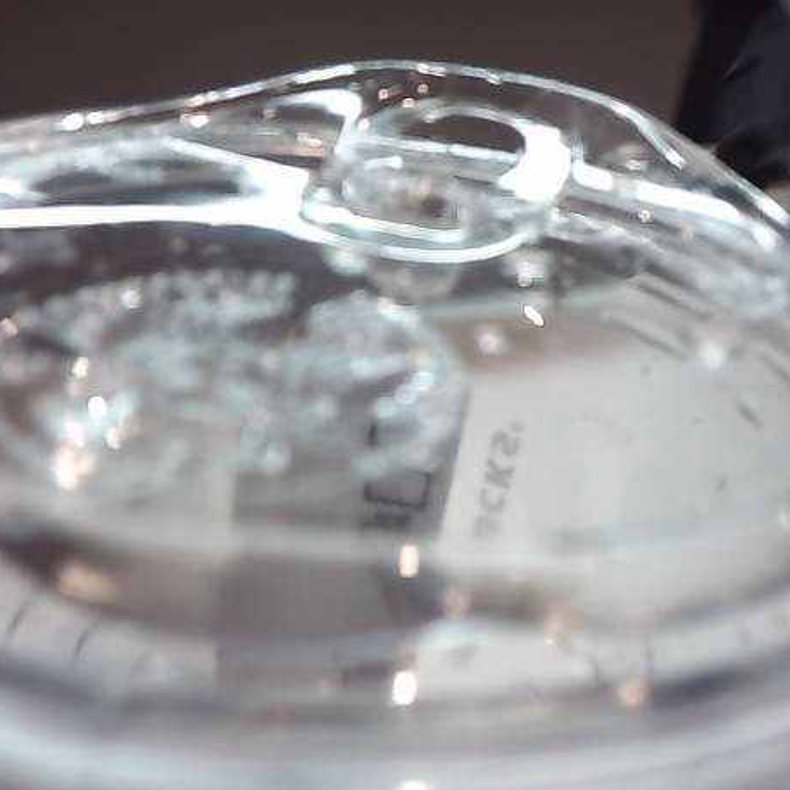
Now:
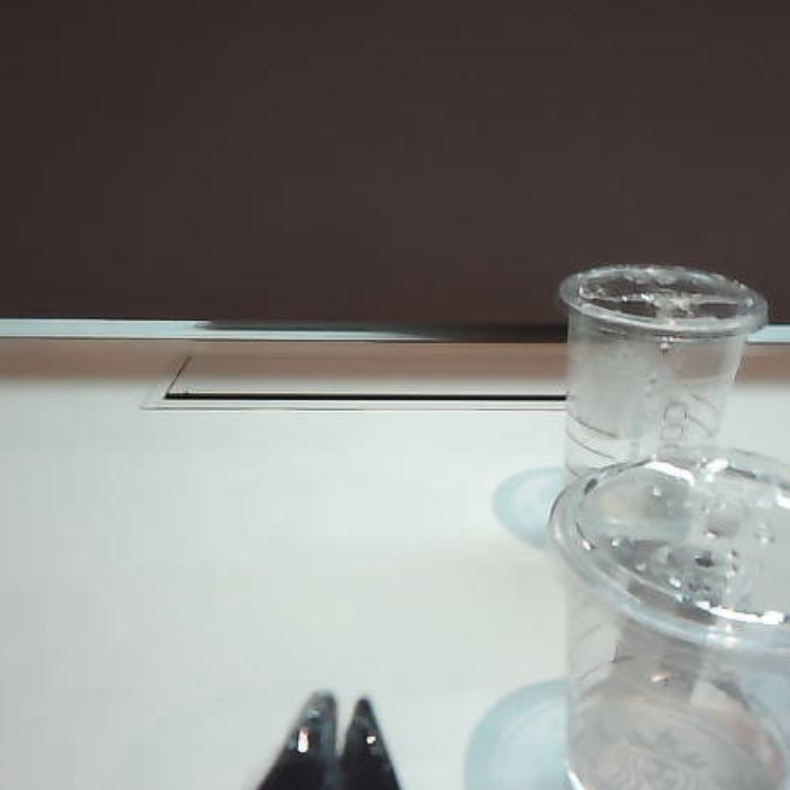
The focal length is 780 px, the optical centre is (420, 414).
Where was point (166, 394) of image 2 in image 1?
out of view
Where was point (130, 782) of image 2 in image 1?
out of view
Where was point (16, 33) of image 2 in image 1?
out of view
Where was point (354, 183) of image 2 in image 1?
out of view
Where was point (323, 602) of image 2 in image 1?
out of view
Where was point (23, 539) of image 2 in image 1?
out of view
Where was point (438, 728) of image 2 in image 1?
out of view
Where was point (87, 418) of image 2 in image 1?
out of view
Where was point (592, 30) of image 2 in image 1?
out of view
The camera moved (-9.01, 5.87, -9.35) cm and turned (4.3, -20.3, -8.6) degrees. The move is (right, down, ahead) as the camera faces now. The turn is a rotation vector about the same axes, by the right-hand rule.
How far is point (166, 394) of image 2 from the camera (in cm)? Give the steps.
In image 1: out of view, so can't triangulate
Depth by eye: about 62.3 cm
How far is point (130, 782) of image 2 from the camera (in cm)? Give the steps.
In image 1: out of view, so can't triangulate
Depth by eye: about 29.6 cm
